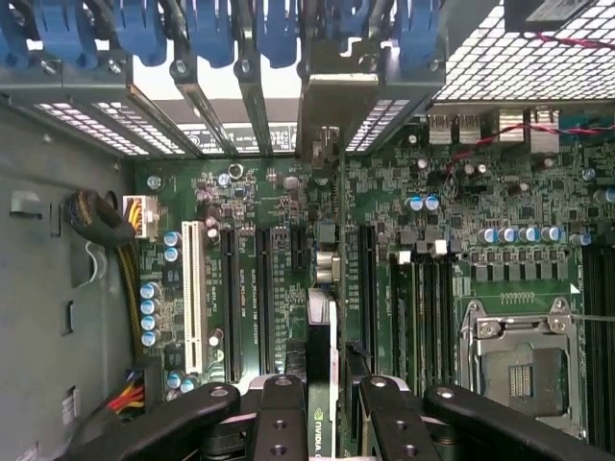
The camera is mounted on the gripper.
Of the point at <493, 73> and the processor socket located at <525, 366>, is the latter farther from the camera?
Yep.
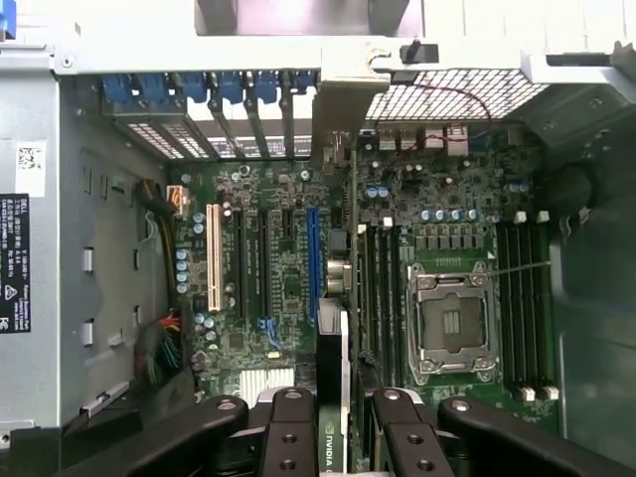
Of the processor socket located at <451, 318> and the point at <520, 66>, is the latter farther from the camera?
Nope.
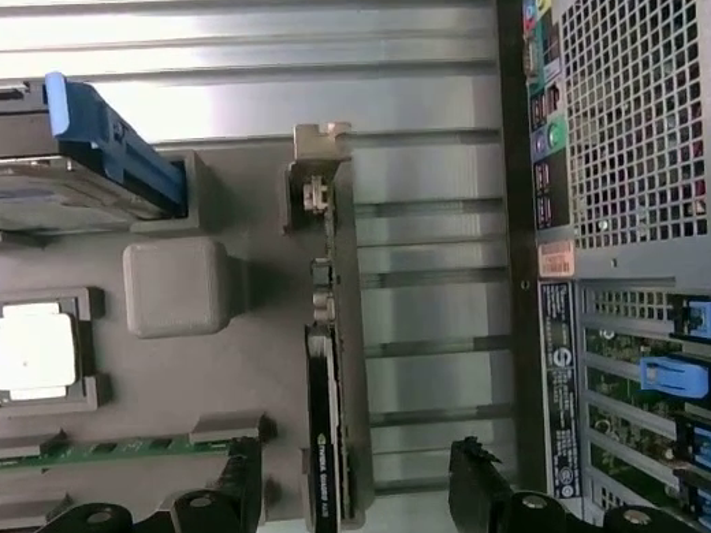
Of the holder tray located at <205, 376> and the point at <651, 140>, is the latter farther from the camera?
Nope.
